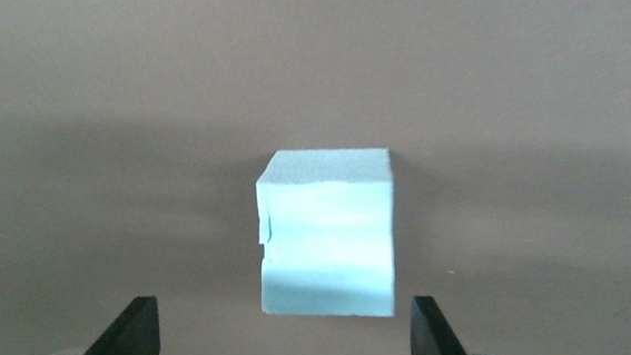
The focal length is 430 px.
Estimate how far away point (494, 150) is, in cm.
22.1
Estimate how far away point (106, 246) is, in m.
0.256
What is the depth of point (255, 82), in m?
0.223
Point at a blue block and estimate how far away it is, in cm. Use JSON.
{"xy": [325, 201], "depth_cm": 17.8}
